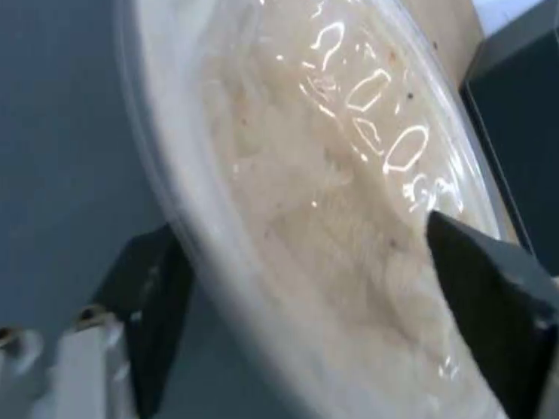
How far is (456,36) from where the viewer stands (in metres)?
0.391

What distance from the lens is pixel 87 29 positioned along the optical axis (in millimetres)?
147

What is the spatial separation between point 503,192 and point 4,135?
1.346 feet

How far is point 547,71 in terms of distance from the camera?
1.036 feet

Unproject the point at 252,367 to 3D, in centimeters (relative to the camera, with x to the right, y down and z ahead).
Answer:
(-1.1, 5.2, 15.9)

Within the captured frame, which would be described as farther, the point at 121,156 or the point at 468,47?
the point at 468,47

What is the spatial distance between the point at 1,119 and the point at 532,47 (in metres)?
0.380

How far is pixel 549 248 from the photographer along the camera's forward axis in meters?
0.373

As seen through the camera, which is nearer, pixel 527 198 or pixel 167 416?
pixel 167 416

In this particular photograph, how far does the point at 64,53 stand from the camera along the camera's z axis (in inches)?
5.49

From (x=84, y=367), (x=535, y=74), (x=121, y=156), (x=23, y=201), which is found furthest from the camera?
(x=535, y=74)

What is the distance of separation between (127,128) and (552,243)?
41.1cm

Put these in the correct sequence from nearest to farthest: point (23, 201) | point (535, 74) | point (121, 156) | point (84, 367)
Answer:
point (84, 367), point (23, 201), point (121, 156), point (535, 74)

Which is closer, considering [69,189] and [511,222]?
[69,189]

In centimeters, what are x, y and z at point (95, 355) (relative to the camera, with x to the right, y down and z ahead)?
(-3.9, 2.3, 7.6)

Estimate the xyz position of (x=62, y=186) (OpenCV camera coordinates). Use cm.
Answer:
(-7.6, -0.6, 12.9)

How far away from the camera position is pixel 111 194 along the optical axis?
13.8cm

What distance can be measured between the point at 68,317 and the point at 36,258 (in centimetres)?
1.8

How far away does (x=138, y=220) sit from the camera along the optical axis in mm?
143

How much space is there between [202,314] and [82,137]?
0.068m

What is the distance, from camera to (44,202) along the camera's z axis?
0.409ft

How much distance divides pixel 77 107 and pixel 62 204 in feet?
0.095

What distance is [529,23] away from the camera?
36.7cm
